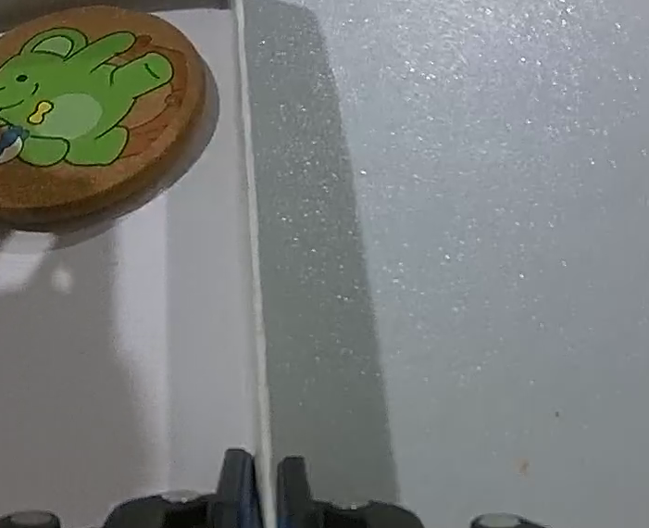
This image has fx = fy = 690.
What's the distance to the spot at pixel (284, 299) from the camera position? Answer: 19.2 centimeters.
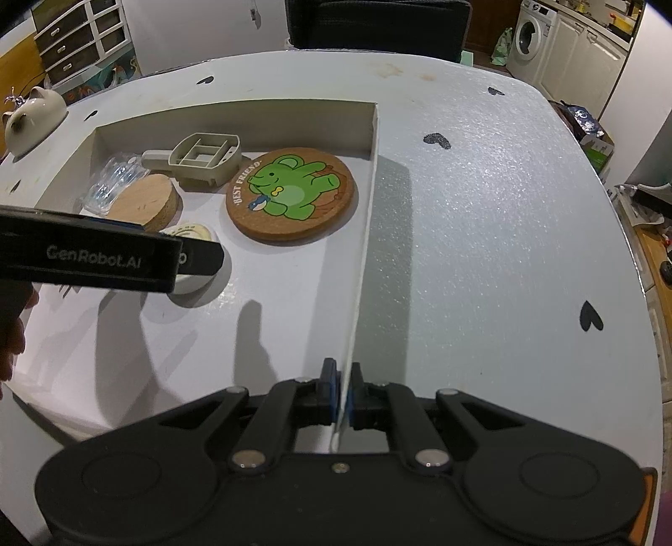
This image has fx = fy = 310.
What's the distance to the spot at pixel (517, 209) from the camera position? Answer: 22.6 centimeters.
